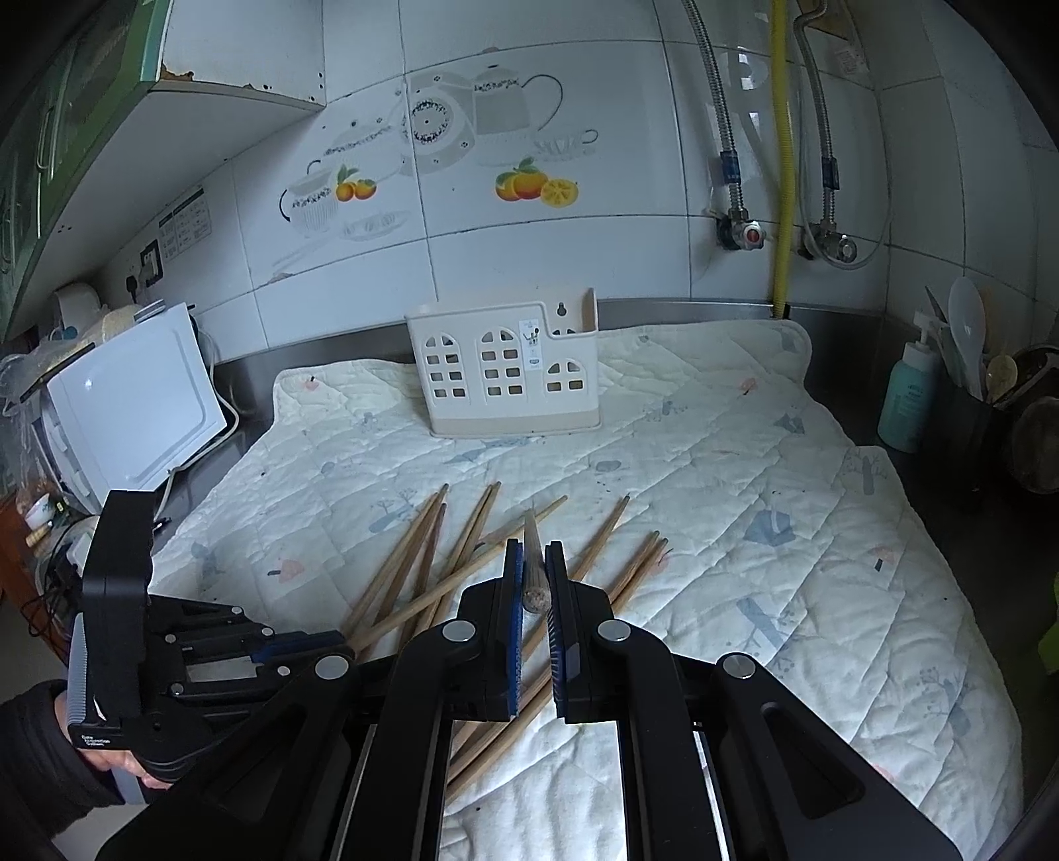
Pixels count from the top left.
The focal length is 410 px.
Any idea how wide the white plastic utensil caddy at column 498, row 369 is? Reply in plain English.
The width across the white plastic utensil caddy at column 498, row 369 works out to 0.187 m.

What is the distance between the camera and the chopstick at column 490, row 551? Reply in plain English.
From the viewpoint of this photo, the chopstick at column 490, row 551 is 0.290 m away.

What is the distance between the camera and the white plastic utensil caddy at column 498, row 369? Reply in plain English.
The estimated depth of the white plastic utensil caddy at column 498, row 369 from the camera is 0.403 m.

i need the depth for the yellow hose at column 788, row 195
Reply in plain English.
The yellow hose at column 788, row 195 lies at roughly 0.342 m from the camera.

